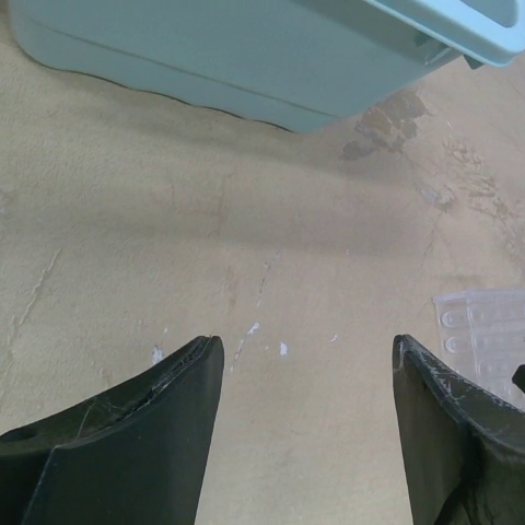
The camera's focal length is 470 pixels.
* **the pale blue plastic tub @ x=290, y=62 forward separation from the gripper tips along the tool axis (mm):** 131
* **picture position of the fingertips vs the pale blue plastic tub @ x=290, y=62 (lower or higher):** lower
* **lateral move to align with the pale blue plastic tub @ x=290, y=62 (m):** left: 0.01
